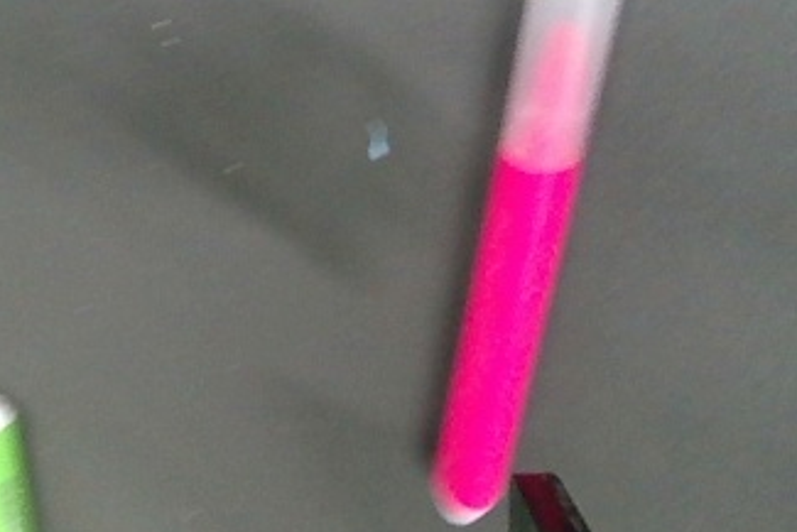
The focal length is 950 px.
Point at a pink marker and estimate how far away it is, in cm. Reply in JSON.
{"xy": [575, 3], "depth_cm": 16.9}
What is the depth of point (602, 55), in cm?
17.6
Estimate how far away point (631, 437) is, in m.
0.217
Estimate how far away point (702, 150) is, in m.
0.181
